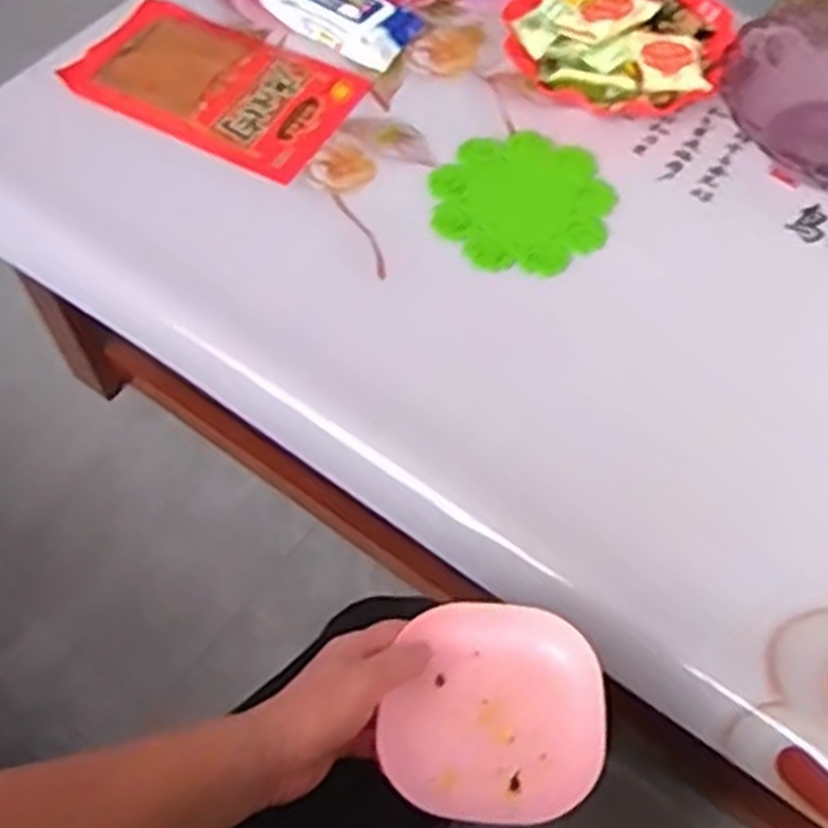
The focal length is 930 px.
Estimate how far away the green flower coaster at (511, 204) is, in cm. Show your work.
Edge pixels: (429, 193), (617, 193)
Actual span ≈ 17.8 cm
Apparent span = 617 - 429 = 188 px
Depth = focal length * actual span / apparent span = 930 * 17.8 / 188 = 88.1 cm
